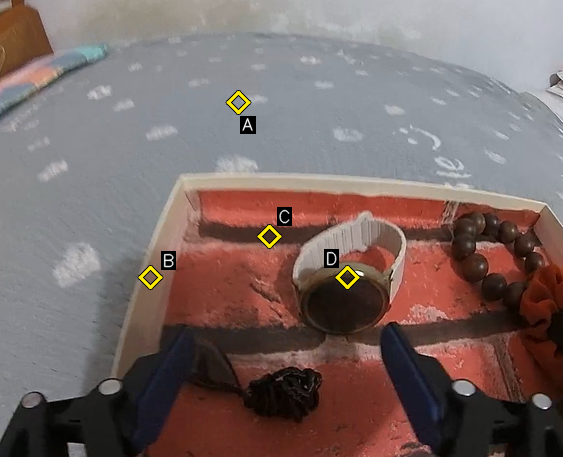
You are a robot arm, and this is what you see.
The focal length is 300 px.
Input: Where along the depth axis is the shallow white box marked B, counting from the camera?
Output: The distance between the lens and the shallow white box marked B is 5.5 in.
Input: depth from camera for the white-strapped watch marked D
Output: The distance between the lens and the white-strapped watch marked D is 5.1 in.
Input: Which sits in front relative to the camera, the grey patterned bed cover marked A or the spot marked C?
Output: Checking the grey patterned bed cover marked A against the spot marked C, the one with less depth is the spot marked C.
